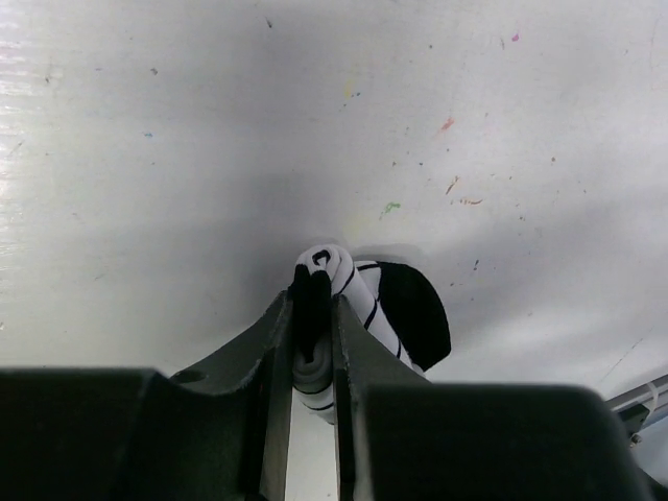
Operator: Report the depth value at point (x=115, y=101). In cm, please. Answer in a sentence.
Robot: From where the picture was taken, point (x=115, y=101) is about 11 centimetres away.
Operator: depth from camera for point (x=443, y=86)
In cm, please. Answer in a sentence.
Robot: Seen from the camera, point (x=443, y=86) lies at a depth of 15 centimetres.
Operator: Find out if point (x=190, y=127) is farther than 5 centimetres from the camera
(Y/N)
Robot: Y
Operator: How far off is point (x=664, y=338) from point (x=190, y=127) (cm)? Answer in a sentence.
Robot: A straight line from point (x=190, y=127) to point (x=664, y=338) would be 46 centimetres long.
Operator: How far back from the lens is point (x=664, y=338) (cm)? Answer in a sentence.
Robot: The camera sees point (x=664, y=338) at a depth of 38 centimetres.
